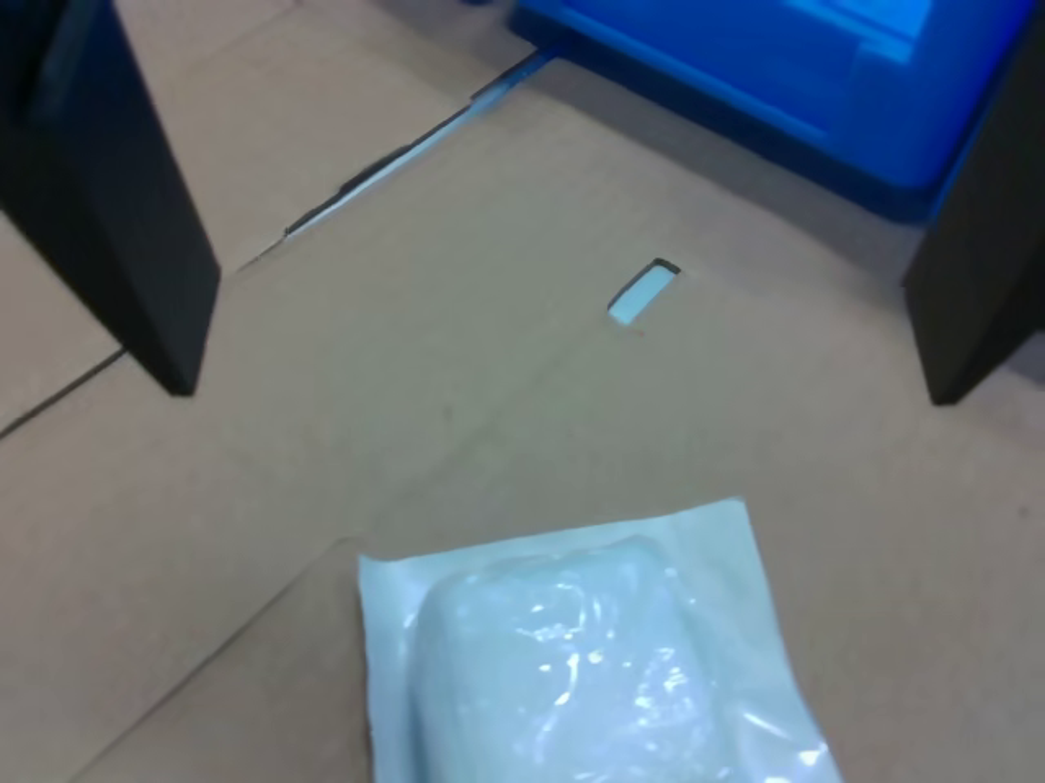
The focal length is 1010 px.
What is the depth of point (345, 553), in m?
0.216
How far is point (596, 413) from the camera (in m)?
0.246
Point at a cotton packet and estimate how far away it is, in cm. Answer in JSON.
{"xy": [608, 653], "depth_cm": 17.7}
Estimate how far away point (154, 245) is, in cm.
10.0
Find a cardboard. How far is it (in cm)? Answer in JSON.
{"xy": [426, 384], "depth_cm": 24.6}
